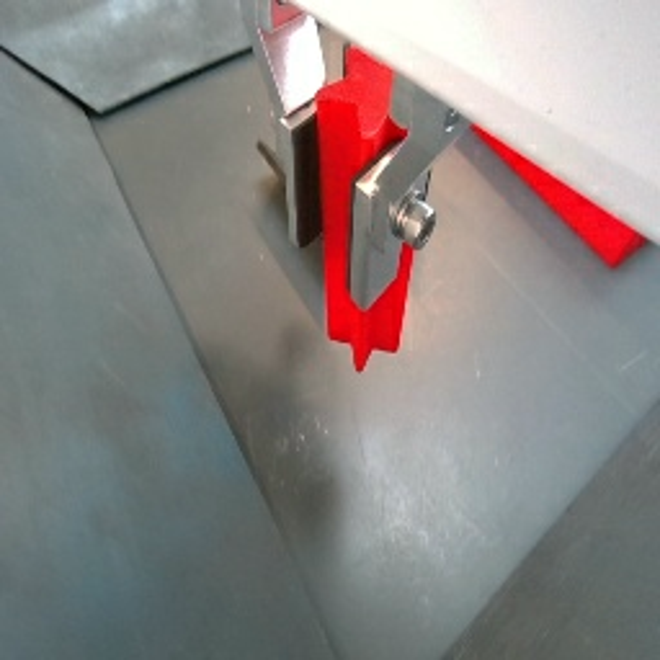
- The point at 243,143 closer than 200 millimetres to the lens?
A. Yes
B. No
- B
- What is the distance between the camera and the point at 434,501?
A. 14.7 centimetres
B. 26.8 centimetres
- B
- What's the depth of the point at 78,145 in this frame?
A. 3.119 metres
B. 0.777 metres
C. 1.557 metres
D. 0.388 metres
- D
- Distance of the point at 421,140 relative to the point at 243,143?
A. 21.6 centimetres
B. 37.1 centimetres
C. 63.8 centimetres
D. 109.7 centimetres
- B
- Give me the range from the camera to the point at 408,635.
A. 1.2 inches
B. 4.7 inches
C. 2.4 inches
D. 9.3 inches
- D
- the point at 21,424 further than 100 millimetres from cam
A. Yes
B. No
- A
